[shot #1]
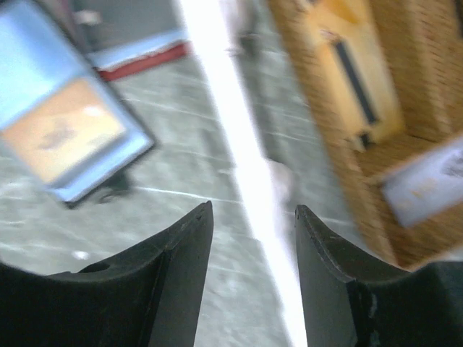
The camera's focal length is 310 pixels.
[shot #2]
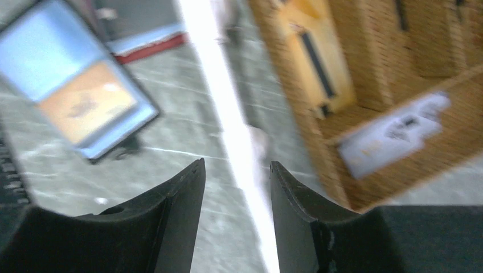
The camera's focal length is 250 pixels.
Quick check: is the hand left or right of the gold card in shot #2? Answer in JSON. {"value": "right"}
